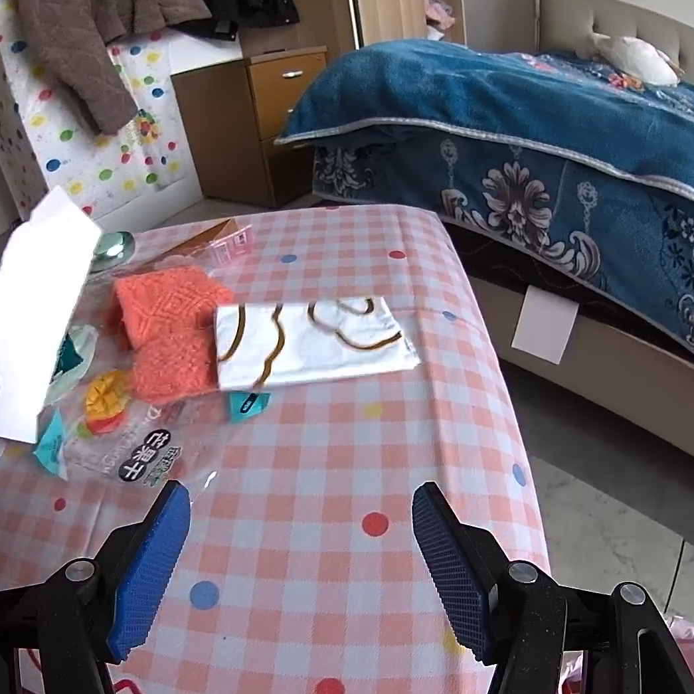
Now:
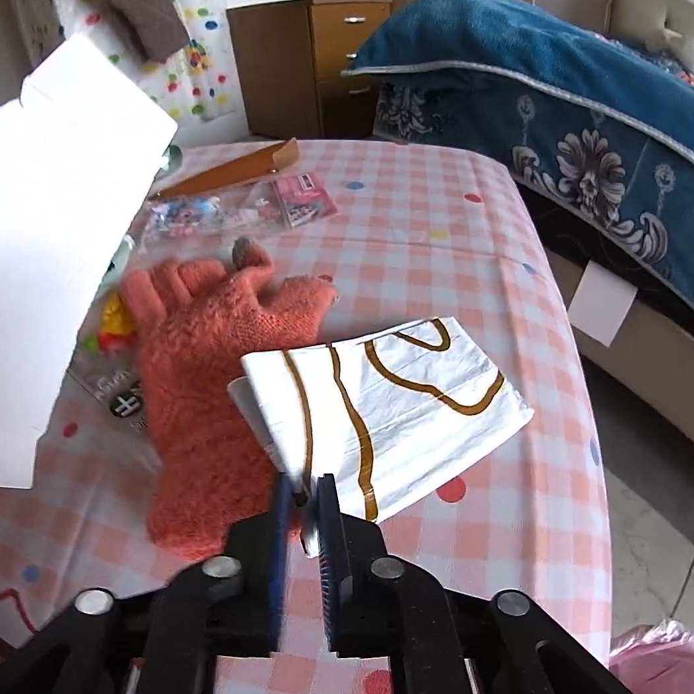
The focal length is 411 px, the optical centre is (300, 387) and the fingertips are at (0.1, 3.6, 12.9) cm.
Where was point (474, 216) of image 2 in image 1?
[397, 272]
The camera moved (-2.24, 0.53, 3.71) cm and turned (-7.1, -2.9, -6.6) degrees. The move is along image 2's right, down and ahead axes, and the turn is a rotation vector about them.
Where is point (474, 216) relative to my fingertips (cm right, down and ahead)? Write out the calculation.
In image 1: (397, 272)
Lens distortion: too large to triangulate
Depth by eye ≈ 27.1 cm
Right of the camera ≈ 13.1 cm
Down from the camera ≈ -13.0 cm
Offset = (right, down, depth) − fingertips = (13.1, -13.0, 27.1) − (0.1, 3.6, 12.9) = (13.0, -16.6, 14.2) cm
Between the fingers? no
